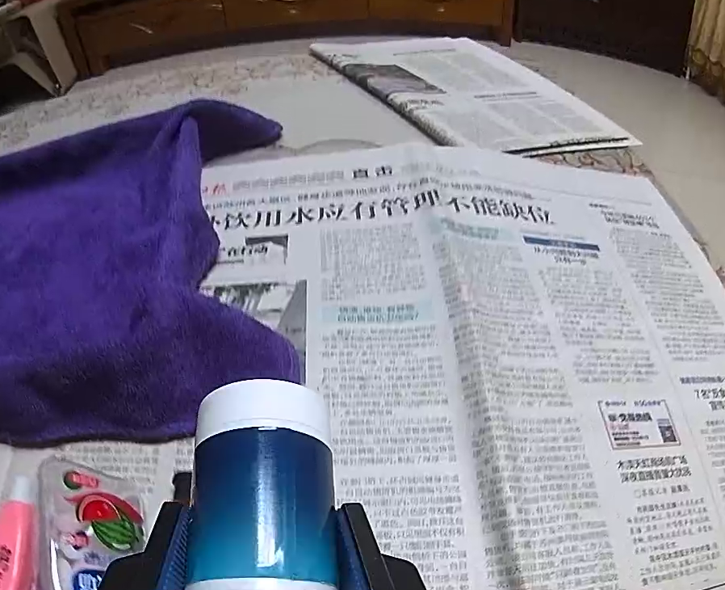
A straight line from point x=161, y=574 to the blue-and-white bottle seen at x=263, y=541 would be 2.2 cm long.
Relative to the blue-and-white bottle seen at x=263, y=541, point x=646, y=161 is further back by 26.5 cm.
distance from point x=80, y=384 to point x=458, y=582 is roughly 15.0 cm
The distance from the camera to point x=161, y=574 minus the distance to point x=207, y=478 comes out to -2.5 cm.
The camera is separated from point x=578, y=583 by 13.6 cm.
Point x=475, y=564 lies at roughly 14.4 cm from the camera.
